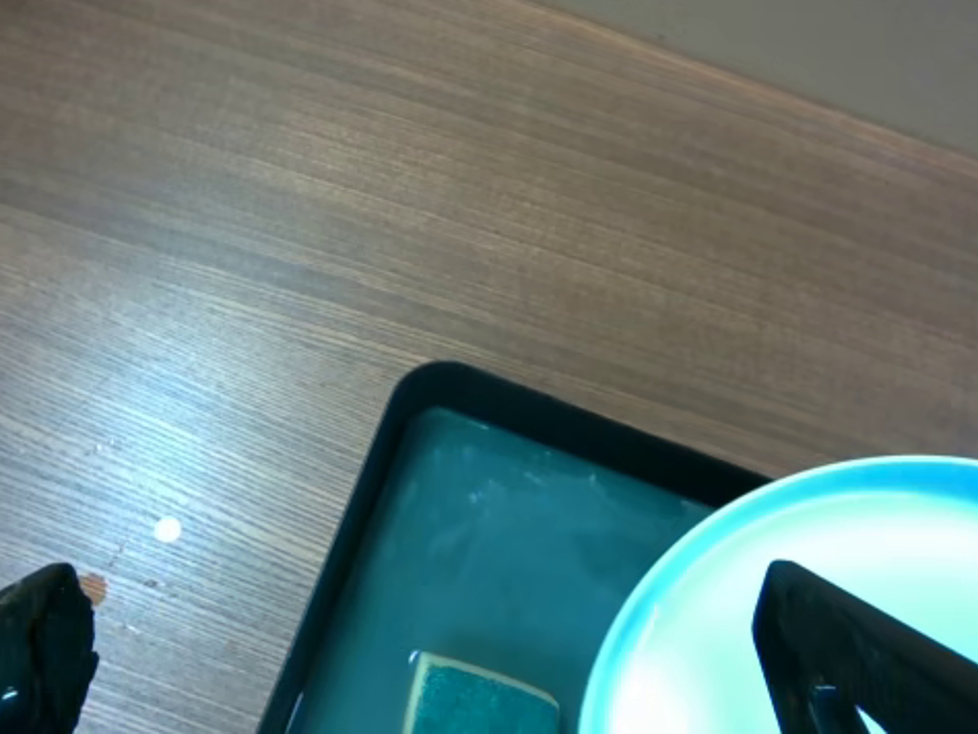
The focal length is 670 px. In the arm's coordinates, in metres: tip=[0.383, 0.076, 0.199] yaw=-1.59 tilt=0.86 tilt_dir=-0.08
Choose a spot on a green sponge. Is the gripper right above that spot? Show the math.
Green sponge: pixel (467, 702)
Spot straight below the gripper: (387, 631)
Gap right in the picture ≈ 0.030 m
Gap up in the picture ≈ -0.025 m
Picture right, in the arm's axes = (cos(yaw), sin(yaw)) = (cos(-1.59), sin(-1.59)) = (-0.019, -1.000)
Picture up, in the arm's axes = (-sin(yaw), cos(yaw)) = (1.000, -0.019)
Move = gap right × picture right + gap up × picture up = 0.030 × (-0.019, -1.000) + (-0.025) × (1.000, -0.019) = (-0.026, -0.030) m
New position = tip + move = (0.383, 0.076) + (-0.026, -0.030) = (0.357, 0.046) m
Length of the move = √((-0.026)² + (-0.030)²) = 0.040 m
Lined up (within 0.02 m)? 0.040 ≥ 0.02, so no
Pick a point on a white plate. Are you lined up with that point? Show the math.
White plate: pixel (943, 537)
Spot straight below the gripper: (387, 631)
Gap right in the picture ≈ 0.160 m
Gap up in the picture ≈ 0.023 m
Picture right, in the arm's axes = (cos(yaw), sin(yaw)) = (cos(-1.59), sin(-1.59)) = (-0.019, -1.000)
Picture up, in the arm's axes = (-sin(yaw), cos(yaw)) = (1.000, -0.019)
Move = gap right × picture right + gap up × picture up = 0.160 × (-0.019, -1.000) + 0.023 × (1.000, -0.019) = (0.020, -0.160) m
New position = tip + move = (0.383, 0.076) + (0.020, -0.160) = (0.403, -0.084) m
Length of the move = √(0.020² + (-0.160)²) = 0.161 m
Lined up (within 0.02 m)? 0.161 ≥ 0.02, so no
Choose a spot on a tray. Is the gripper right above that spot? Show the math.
Tray: pixel (520, 499)
Spot straight below the gripper: (387, 631)
Gap right in the picture ≈ 0.060 m
Gap up in the picture ≈ 0.057 m
Picture right, in the arm's axes = (cos(yaw), sin(yaw)) = (cos(-1.59), sin(-1.59)) = (-0.019, -1.000)
Picture up, in the arm's axes = (-sin(yaw), cos(yaw)) = (1.000, -0.019)
Move = gap right × picture right + gap up × picture up = 0.060 × (-0.019, -1.000) + 0.057 × (1.000, -0.019) = (0.056, -0.061) m
New position = tip + move = (0.383, 0.076) + (0.056, -0.061) = (0.439, 0.015) m
Length of the move = √(0.056² + (-0.061)²) = 0.083 m
Lined up (within 0.02 m)? 0.083 ≥ 0.02, so no
